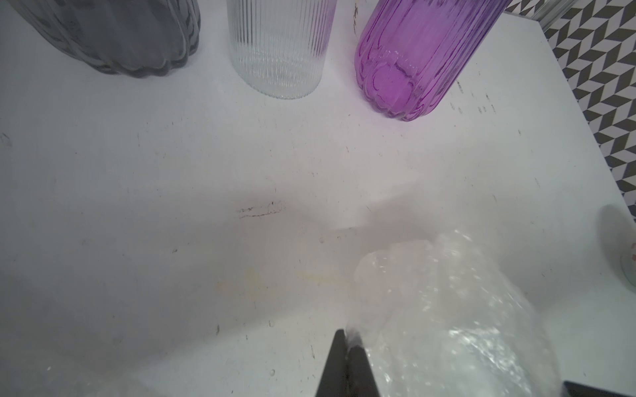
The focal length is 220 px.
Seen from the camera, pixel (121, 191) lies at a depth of 15.4 cm.
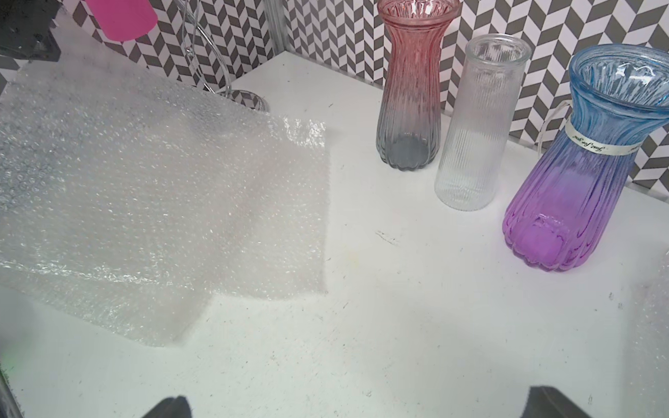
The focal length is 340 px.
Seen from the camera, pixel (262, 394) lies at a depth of 34.7 cm.
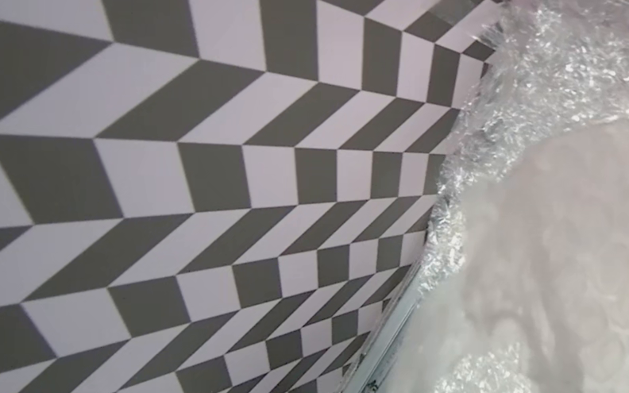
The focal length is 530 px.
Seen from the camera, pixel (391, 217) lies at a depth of 28.3 cm.
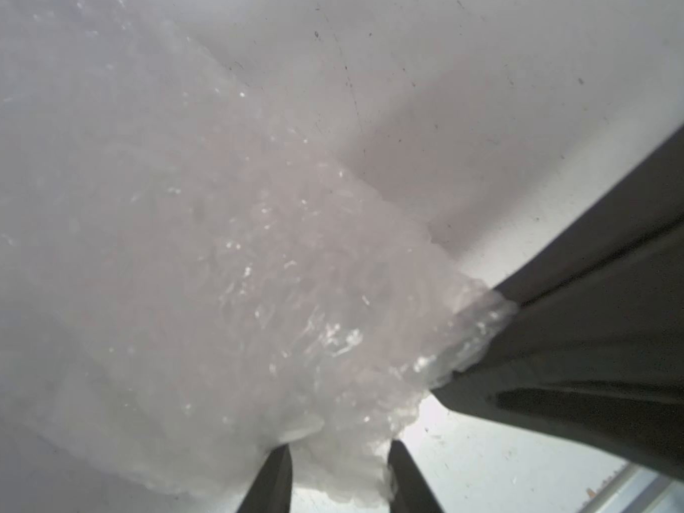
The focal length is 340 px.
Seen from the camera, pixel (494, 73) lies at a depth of 19.6 cm.
